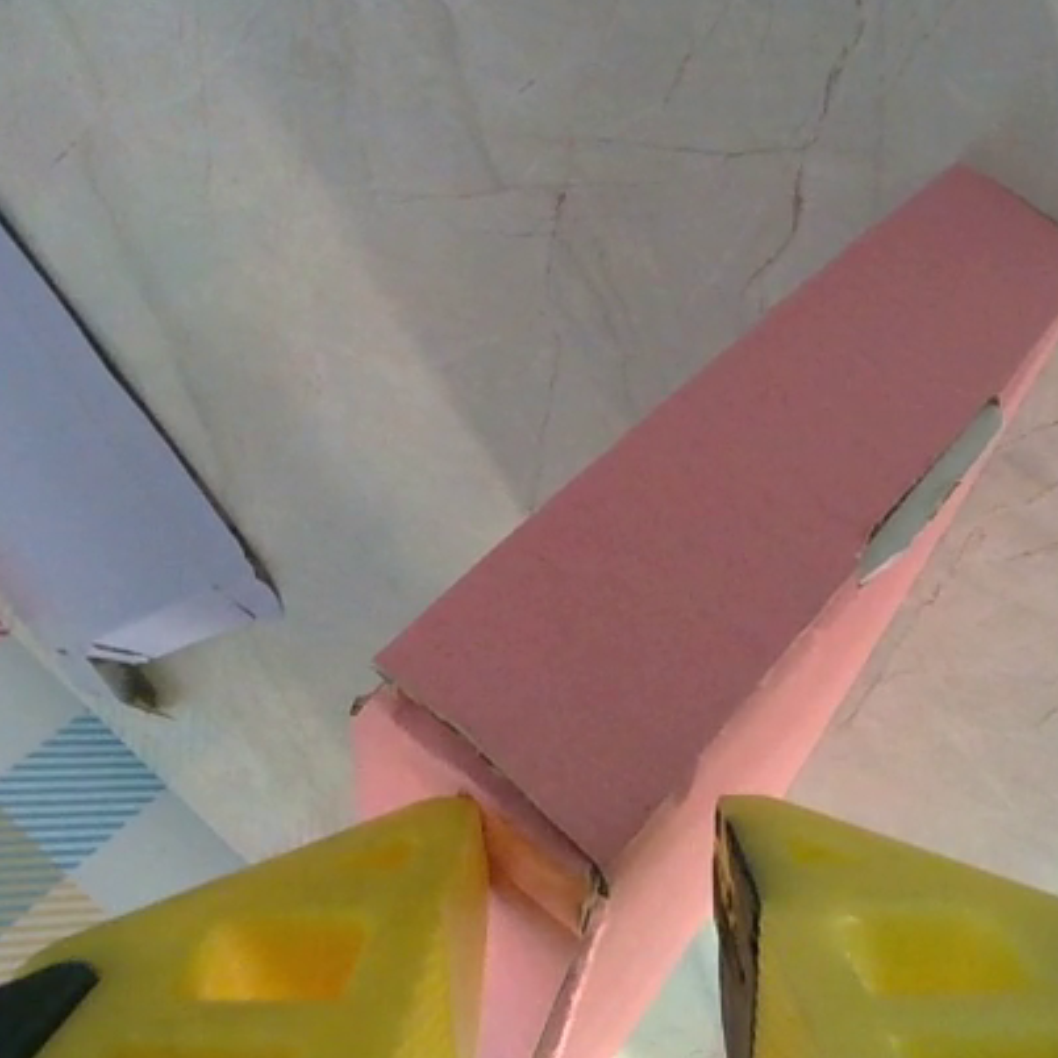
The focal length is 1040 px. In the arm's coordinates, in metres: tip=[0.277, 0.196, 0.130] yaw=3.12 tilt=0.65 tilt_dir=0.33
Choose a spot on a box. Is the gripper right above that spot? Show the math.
Box: at (732, 532)
Spot straight below the gripper: (601, 846)
Error right in the image: about -0.006 m, after correcting for the viewing angle (in raw pixels, the point is right of the landing spot)
Error up in the image: about 0.010 m
Image right, in the arm's axes = (cos(yaw), sin(yaw)) = (cos(3.12), sin(3.12)) = (-1.000, 0.022)
Image up, in the arm's axes = (-sin(yaw), cos(yaw)) = (-0.022, -1.000)
Move = error right * image right + error up * image up = -0.006 * (-1.000, 0.022) + 0.010 * (-0.022, -1.000) = (0.006, -0.010) m
Goal = tip + move = (0.277, 0.196) + (0.006, -0.010) = (0.283, 0.186) m
Length of the move = sqrt(0.006^2 + (-0.010)^2) = 0.012 m
Lined up (within 0.02 m)? 0.012 < 0.02, so yes
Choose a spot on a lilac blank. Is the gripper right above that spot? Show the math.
Lilac blank: at (22, 430)
Spot straight below the gripper: (601, 846)
Error right in the image: about -0.388 m
Error up in the image: about -0.183 m, after correcting for the viewing angle (in raw pixels, the point is above the landing spot)
Image right, in the arm's axes = (cos(yaw), sin(yaw)) = (cos(3.12), sin(3.12)) = (-1.000, 0.022)
Image up, in the arm's axes = (-sin(yaw), cos(yaw)) = (-0.022, -1.000)
Move = error right * image right + error up * image up = -0.388 * (-1.000, 0.022) + (-0.183) * (-0.022, -1.000) = (0.392, 0.174) m
Goal = tip + move = (0.277, 0.196) + (0.392, 0.174) = (0.669, 0.370) m
Length of the move = sqrt(0.392^2 + 0.174^2) = 0.429 m
Lined up (within 0.02 m)? 0.429 >= 0.02, so no
